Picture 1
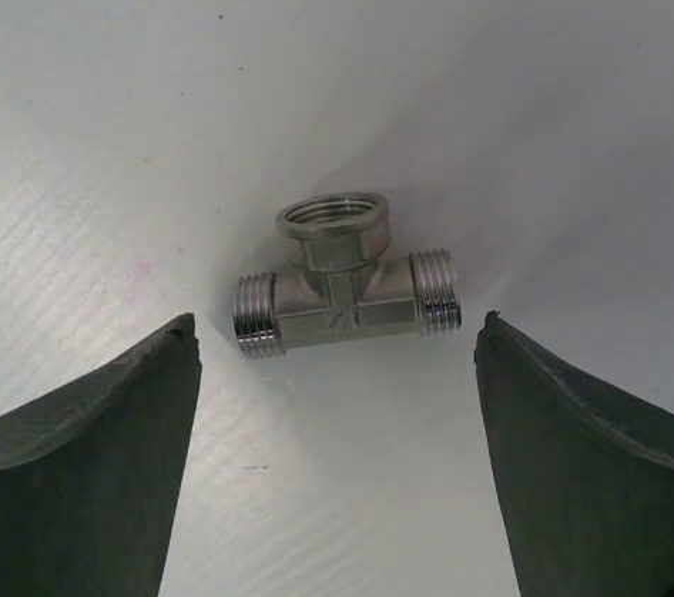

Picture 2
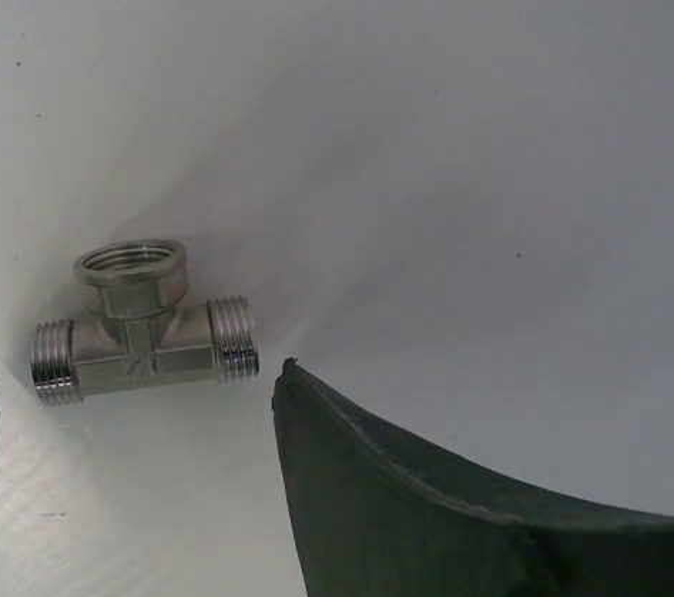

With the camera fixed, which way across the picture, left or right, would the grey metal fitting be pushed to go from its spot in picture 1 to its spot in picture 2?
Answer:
left
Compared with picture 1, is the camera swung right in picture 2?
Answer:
yes
